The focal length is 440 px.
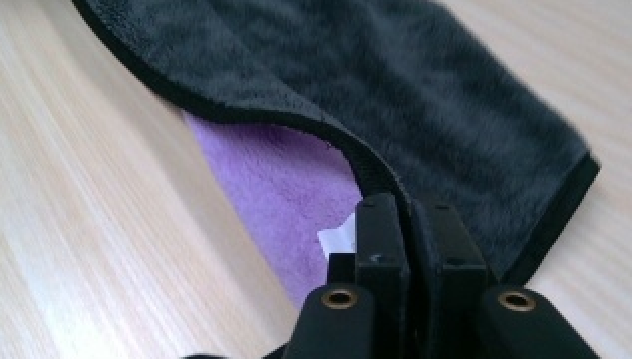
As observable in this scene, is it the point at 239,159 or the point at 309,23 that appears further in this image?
the point at 309,23

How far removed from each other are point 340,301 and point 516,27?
0.877 ft

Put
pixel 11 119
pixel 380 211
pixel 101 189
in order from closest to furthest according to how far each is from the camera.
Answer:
pixel 380 211 → pixel 101 189 → pixel 11 119

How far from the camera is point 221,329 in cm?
16.7

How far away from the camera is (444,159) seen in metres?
0.200

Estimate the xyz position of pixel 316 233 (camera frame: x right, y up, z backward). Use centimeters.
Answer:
(0.0, -2.2, -17.6)

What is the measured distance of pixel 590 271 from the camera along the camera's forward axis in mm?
170

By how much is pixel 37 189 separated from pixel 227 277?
0.104 m

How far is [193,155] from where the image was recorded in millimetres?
220

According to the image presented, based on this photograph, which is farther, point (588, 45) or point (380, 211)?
point (588, 45)

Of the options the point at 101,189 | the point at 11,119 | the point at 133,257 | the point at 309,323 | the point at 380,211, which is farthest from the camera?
the point at 11,119

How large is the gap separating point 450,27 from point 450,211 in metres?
0.193

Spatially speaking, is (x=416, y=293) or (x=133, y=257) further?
(x=133, y=257)

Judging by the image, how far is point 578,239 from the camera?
0.180 metres

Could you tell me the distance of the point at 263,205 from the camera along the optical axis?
7.41 inches

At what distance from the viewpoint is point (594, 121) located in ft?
0.725

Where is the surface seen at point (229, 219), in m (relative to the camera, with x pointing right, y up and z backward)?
(-0.037, -0.018, -0.196)

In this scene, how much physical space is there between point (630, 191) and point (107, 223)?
0.789 ft

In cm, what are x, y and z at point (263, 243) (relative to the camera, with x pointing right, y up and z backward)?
(-2.1, -2.7, -18.2)

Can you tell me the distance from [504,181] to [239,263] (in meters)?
0.121

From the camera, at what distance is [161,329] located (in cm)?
16.8

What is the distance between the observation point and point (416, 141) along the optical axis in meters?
0.210

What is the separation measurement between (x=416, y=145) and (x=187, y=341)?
0.430 feet
